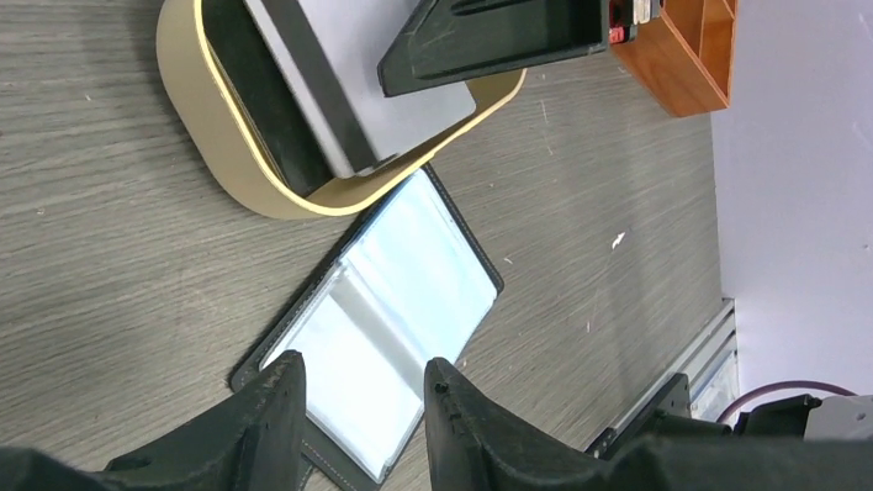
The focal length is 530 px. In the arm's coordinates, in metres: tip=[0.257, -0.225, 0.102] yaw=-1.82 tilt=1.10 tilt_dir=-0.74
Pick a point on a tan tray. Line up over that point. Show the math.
Tan tray: pixel (199, 86)
Going straight down, the gripper lands at: (216, 348)
Gap right in the picture: about -0.026 m
Gap up in the picture: about 0.087 m
Picture right, in the arm's axes = (cos(yaw), sin(yaw)) = (cos(-1.82), sin(-1.82)) = (-0.247, -0.969)
Picture up, in the arm's axes = (-sin(yaw), cos(yaw)) = (0.969, -0.247)
Move = gap right * picture right + gap up * picture up = -0.026 * (-0.247, -0.969) + 0.087 * (0.969, -0.247) = (0.091, 0.004) m
Target = tip + move = (0.257, -0.225) + (0.091, 0.004) = (0.348, -0.221) m
Length of the move = sqrt(0.091^2 + 0.004^2) = 0.091 m
Lined up already (within 0.02 m)? 0.091 >= 0.02, so no
